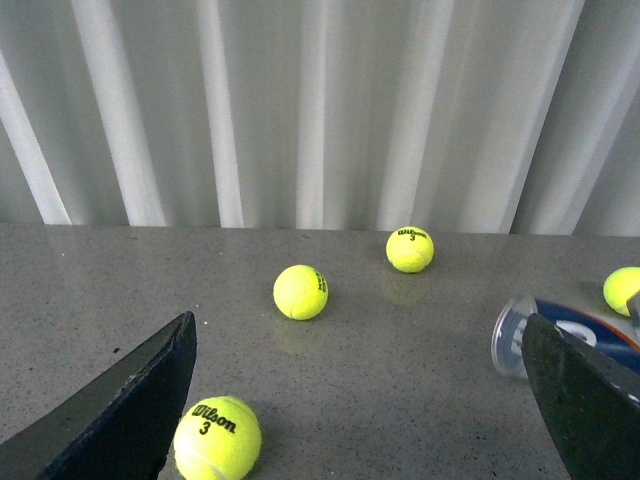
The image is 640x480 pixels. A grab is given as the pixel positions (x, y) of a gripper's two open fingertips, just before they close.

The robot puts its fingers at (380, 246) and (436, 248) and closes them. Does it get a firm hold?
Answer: Yes

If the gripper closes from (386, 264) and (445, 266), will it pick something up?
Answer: No

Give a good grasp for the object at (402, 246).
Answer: [[382, 251], [437, 252]]

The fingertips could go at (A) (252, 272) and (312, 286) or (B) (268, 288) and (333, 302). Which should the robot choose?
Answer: B

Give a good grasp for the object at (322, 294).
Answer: [[270, 287], [331, 303]]

